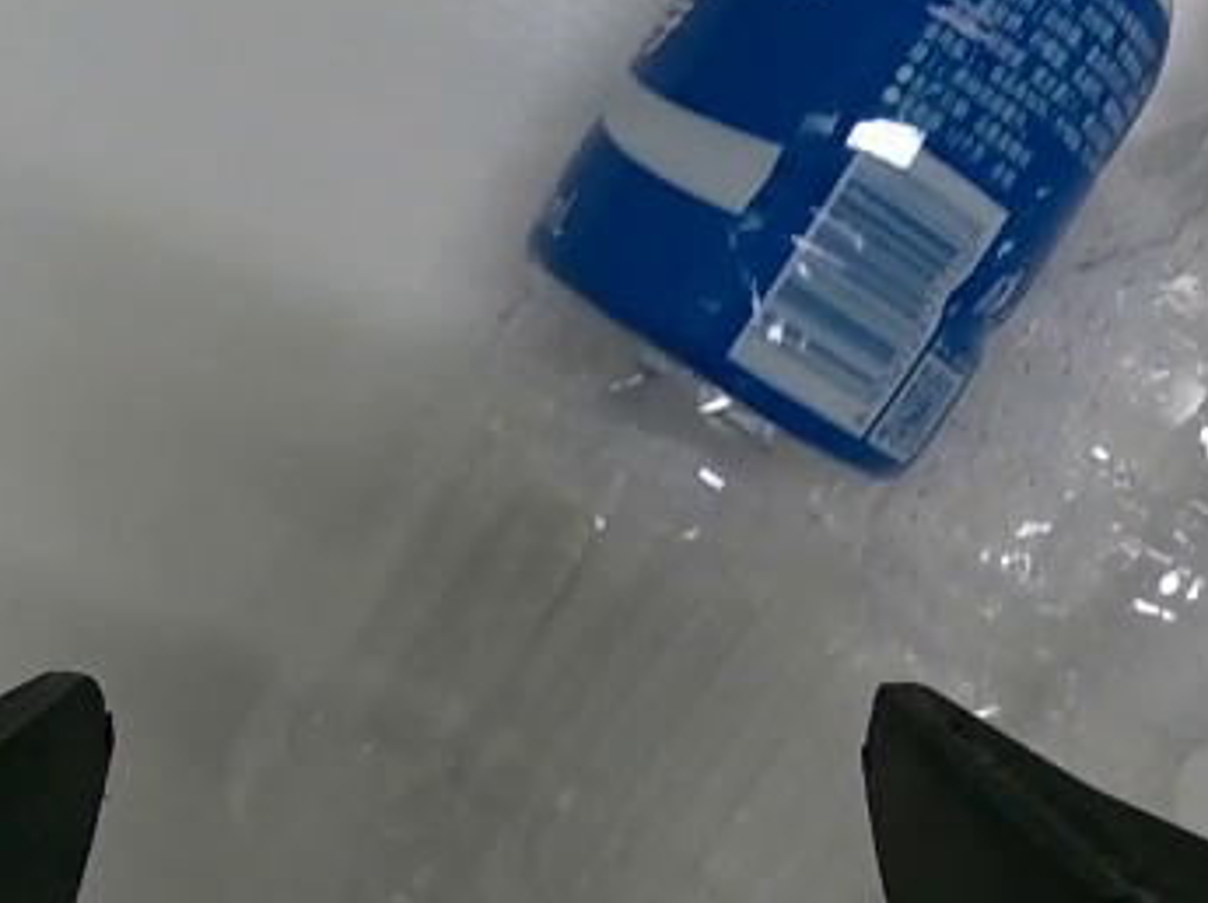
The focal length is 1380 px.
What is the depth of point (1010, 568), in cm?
18.7
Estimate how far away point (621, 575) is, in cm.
24.2
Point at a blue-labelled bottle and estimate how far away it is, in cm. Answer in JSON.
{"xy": [870, 113], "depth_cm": 16.2}
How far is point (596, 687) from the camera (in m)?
0.247
